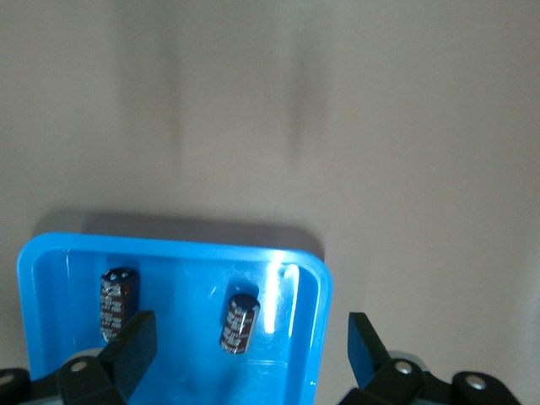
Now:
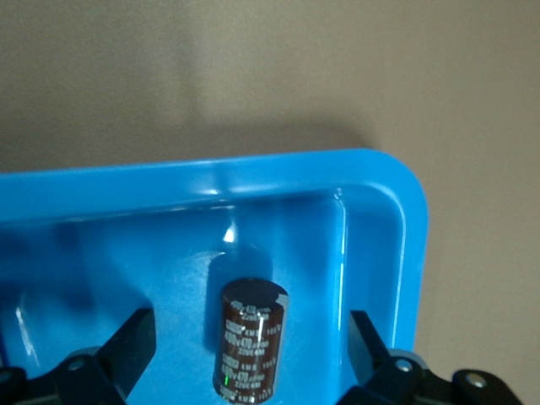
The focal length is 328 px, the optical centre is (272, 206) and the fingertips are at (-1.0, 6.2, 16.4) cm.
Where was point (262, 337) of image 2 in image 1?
[243, 323]
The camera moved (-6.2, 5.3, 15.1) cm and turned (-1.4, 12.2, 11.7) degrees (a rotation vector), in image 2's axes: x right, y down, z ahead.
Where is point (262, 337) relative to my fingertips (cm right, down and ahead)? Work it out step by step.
Match in image 1: (243, 323)
Lens distortion: small
Corrected for the turn = (243, 323) rotated by (1.4, -12.2, -11.7) degrees = (196, 329)
Shift in x = 196 - 262 = -66 px
Pixels from centre = 196 - 272 = -76 px
Depth = (focal length × move right - pixels from centre × move ahead) / shift = (328 × (-6.2) - (-76) × 15.1) / (-66) = (-2033.6 - (-1147.6)) / (-66) = -886 / (-66) = 13.4 cm
Right of the camera = (x - centre x) × depth / focal length = (262 - 272) × 13.4 / 328 = -0.4 cm
Down from the camera = (y - centre y) × depth / focal length = (337 - 206) × 13.4 / 328 = 5.4 cm
From the fingertips = (right, down, depth) - fingertips = (-0.4, 5.4, 13.4) - (-1.0, 6.2, 16.4) = (0.6, -0.8, -3.0) cm
Between the fingers? maybe
